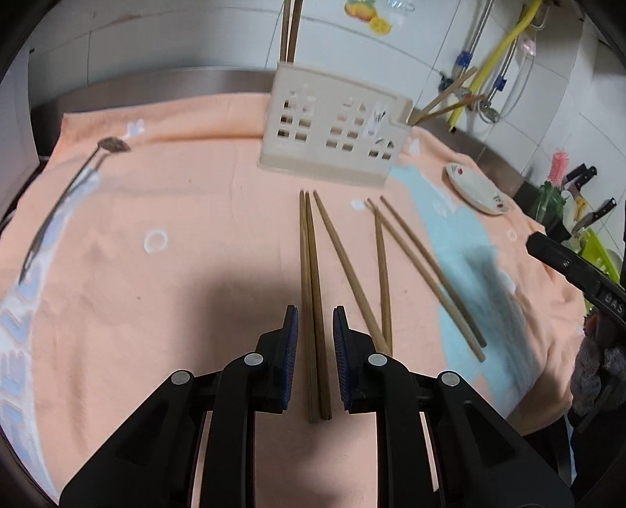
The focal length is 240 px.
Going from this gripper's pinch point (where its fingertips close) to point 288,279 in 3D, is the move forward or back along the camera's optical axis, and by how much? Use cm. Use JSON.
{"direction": "forward", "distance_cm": 6.7}

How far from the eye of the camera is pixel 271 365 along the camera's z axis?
0.254 feet

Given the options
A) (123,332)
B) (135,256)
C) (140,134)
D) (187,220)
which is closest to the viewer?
(123,332)

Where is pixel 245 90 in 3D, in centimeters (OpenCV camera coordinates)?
(-11.1, -25.6, 30.7)

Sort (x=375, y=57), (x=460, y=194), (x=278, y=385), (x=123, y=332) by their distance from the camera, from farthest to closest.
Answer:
(x=460, y=194) > (x=375, y=57) > (x=123, y=332) > (x=278, y=385)

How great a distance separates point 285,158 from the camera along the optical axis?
0.292 metres

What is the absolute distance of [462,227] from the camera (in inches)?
13.96

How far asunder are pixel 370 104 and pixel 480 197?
40.6 cm

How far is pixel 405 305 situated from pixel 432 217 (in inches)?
7.71

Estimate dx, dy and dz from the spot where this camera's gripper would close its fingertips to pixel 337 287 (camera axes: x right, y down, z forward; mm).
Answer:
(19, -5, 75)

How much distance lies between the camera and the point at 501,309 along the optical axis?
0.247 metres

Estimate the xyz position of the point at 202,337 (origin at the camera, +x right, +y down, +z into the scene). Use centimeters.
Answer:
(-7.7, 5.8, 14.5)

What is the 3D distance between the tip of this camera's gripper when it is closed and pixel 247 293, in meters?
0.071

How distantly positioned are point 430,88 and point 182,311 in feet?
1.937

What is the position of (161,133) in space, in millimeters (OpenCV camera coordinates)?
(-235, -181, 278)

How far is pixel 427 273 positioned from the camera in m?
0.246

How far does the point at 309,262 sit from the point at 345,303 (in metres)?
0.049

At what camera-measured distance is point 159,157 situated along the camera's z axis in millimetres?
257

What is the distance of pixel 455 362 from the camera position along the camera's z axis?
182mm

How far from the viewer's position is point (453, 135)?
1.594ft

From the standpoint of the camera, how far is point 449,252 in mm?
293

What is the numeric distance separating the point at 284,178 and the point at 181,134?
0.184m

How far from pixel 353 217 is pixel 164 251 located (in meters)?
0.206

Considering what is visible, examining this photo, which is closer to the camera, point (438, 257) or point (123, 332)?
point (123, 332)

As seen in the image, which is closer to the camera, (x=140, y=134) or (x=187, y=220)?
(x=187, y=220)

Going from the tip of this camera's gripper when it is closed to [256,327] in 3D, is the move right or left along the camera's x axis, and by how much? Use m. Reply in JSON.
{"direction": "left", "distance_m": 0.042}

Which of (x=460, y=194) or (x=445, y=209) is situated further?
(x=460, y=194)
